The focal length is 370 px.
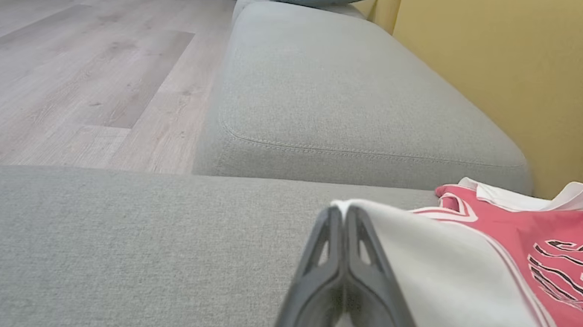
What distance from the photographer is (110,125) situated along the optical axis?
1.164m

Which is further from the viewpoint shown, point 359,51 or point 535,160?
point 359,51

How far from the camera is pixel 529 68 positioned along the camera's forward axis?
0.672 meters

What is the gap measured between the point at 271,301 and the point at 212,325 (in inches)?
1.47

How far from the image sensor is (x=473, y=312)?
4.60 inches

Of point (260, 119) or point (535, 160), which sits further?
point (535, 160)

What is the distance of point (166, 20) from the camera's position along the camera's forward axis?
2.365 meters

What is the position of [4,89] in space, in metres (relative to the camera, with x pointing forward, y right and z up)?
(1.274, -0.908, 0.235)

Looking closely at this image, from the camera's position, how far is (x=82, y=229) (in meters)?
0.279

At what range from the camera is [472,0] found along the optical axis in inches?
35.93

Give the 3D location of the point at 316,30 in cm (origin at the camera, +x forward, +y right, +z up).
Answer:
(104.0, 7.2, 37.3)

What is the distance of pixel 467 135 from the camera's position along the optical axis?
0.586 meters

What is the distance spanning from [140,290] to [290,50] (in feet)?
2.177

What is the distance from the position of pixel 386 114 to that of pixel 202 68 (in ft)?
4.243

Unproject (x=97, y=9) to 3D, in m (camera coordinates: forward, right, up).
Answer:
(2.354, -1.142, 0.915)

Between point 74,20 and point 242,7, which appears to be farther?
point 74,20

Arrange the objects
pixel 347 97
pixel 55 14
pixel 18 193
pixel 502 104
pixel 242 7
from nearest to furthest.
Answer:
pixel 18 193
pixel 347 97
pixel 502 104
pixel 242 7
pixel 55 14

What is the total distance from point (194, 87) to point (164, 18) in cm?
115.6

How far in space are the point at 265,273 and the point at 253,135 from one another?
298mm

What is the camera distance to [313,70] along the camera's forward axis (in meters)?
0.701

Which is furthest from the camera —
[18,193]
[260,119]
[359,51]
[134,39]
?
[134,39]

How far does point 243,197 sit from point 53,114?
1086 millimetres

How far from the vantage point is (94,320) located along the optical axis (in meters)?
0.211
